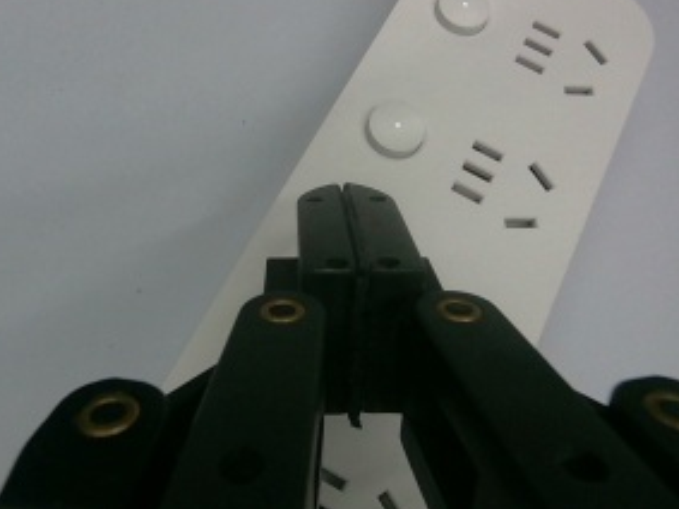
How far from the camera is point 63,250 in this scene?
14.1 cm

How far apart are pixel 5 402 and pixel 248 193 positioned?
8.5cm

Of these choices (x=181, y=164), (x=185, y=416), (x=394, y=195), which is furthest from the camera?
(x=181, y=164)

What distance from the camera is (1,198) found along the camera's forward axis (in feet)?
0.468

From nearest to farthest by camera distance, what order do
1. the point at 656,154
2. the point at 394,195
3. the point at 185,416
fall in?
1. the point at 185,416
2. the point at 394,195
3. the point at 656,154

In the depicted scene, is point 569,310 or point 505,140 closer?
point 505,140

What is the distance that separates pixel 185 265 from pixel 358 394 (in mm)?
79

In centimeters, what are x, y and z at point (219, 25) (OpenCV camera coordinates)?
(-4.0, -7.6, 16.9)

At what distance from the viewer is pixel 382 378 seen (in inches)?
3.21

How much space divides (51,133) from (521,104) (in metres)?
0.134

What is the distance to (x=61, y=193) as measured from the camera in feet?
0.477

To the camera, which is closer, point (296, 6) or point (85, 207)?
point (85, 207)

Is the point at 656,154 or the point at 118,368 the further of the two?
the point at 656,154

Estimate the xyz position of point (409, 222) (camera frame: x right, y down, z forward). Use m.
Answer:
(0.016, -0.008, 0.124)

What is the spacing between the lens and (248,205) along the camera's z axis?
0.497 ft

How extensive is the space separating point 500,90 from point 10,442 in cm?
15.5

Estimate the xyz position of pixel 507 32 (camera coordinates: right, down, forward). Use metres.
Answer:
(0.045, -0.060, 0.144)

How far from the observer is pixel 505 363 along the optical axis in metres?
0.065

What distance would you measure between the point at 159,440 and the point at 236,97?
0.419 ft

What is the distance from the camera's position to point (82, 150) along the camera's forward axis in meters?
0.150

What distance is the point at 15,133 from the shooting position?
14.9 cm

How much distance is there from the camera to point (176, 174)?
0.497 ft
